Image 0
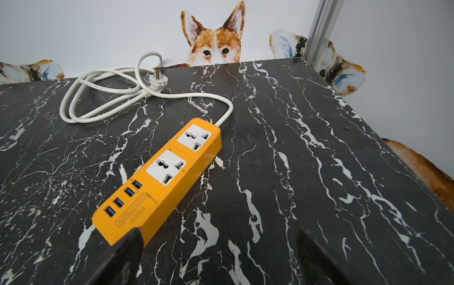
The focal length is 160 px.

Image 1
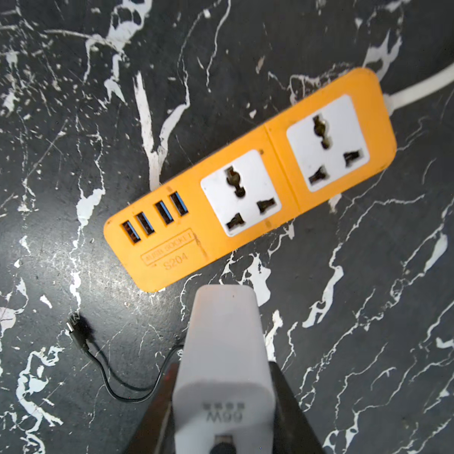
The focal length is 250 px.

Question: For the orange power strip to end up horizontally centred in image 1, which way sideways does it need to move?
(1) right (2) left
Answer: (2) left

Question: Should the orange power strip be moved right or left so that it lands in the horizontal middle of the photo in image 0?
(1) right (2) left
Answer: (1) right

